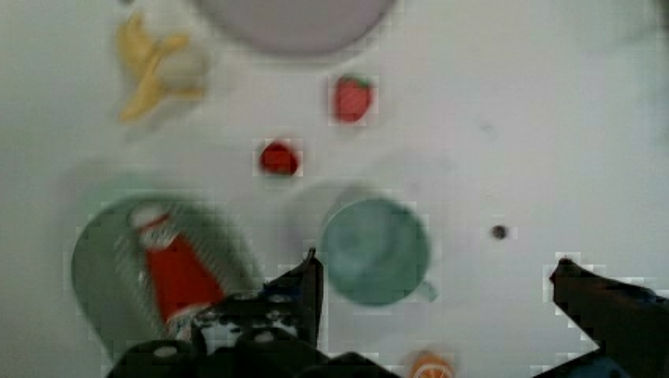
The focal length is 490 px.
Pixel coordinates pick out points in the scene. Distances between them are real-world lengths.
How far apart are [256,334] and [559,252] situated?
49.9 cm

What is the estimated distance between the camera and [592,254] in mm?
527

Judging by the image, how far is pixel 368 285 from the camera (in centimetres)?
54.3

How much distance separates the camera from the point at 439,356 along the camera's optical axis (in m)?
0.530

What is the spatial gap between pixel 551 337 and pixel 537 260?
0.272 feet

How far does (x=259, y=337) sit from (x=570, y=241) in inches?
19.89

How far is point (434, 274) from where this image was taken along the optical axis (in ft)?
1.767

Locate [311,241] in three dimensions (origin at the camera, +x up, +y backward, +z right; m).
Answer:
(-0.066, -0.551, -0.034)

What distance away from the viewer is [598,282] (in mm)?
144

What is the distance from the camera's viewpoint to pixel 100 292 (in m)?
0.551

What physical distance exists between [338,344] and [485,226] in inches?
8.25

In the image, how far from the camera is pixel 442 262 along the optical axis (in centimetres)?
53.9

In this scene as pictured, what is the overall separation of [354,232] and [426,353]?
15.4 centimetres

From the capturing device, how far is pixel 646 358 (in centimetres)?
12.0

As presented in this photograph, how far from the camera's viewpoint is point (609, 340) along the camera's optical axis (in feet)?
0.450

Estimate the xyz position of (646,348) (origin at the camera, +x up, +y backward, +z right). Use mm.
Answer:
(-41, -120, 75)

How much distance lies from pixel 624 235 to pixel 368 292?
28.2cm

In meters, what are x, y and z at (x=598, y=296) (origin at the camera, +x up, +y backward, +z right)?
(-0.033, -0.142, 0.075)
